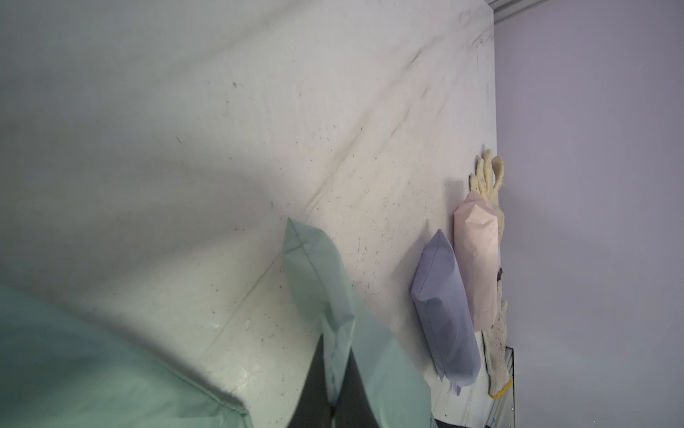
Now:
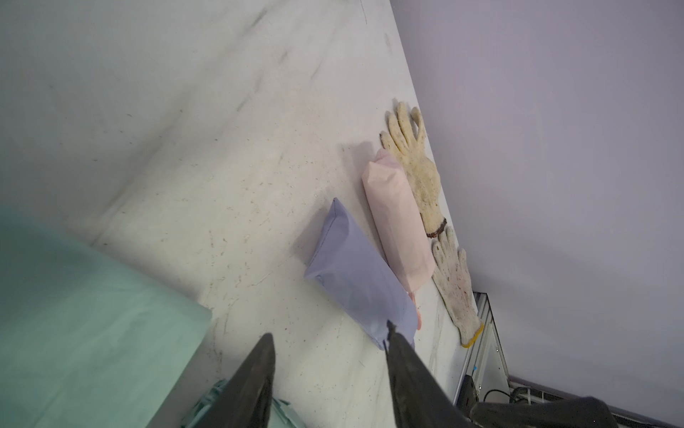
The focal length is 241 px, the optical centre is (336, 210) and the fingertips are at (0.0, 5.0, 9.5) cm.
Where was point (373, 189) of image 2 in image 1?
[468, 229]
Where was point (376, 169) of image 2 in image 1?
[478, 212]
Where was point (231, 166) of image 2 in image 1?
[380, 183]
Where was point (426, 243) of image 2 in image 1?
[496, 289]
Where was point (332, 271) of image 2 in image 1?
[441, 298]
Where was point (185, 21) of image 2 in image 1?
[376, 52]
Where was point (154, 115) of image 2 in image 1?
[347, 129]
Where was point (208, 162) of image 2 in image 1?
[368, 177]
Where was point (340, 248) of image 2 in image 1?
[448, 278]
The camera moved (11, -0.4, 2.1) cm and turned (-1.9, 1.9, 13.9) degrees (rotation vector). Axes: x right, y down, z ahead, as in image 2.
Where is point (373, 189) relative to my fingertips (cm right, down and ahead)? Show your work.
In image 1: (468, 229)
Lens distortion: small
Without the rotation = (468, 229) rotated by (1.9, -1.9, -13.9) degrees = (458, 190)
Disparity in x = 458 - 373 = 85 px
Pixels from centre = 458 - 336 = 122 px
Depth = (focal length * move right - pixels from centre * move ahead) / disparity = (241 * 11 - 122 * 2.1) / 85 = (2651 - 256.2) / 85 = 2394.8 / 85 = 28.2 cm
Right of the camera = (x - centre x) * depth / focal length = (373 - 336) * 28.2 / 241 = 4.3 cm
Down from the camera = (y - centre y) * depth / focal length = (189 - 210) * 28.2 / 241 = -2.5 cm
From the fingertips = (right, down, depth) - fingertips = (4.3, -2.5, 28.2) - (0.0, 5.0, 9.5) = (4.3, -7.5, 18.7) cm
Between the fingers? no
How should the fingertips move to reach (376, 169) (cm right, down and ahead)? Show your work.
In image 1: (478, 212)
Lens distortion: small
Without the rotation = (478, 212) rotated by (1.9, -1.9, -13.9) degrees = (463, 171)
Disparity in x = 463 - 376 = 87 px
Pixels from centre = 463 - 336 = 127 px
Depth = (focal length * move right - pixels from centre * move ahead) / disparity = (241 * 11 - 127 * 2.1) / 87 = (2651 - 266.7) / 87 = 2384.3 / 87 = 27.4 cm
Right of the camera ≈ 4.5 cm
Down from the camera ≈ -4.4 cm
From the fingertips = (right, down, depth) - fingertips = (4.5, -4.4, 27.4) - (0.0, 5.0, 9.5) = (4.5, -9.4, 17.9) cm
Between the fingers? no
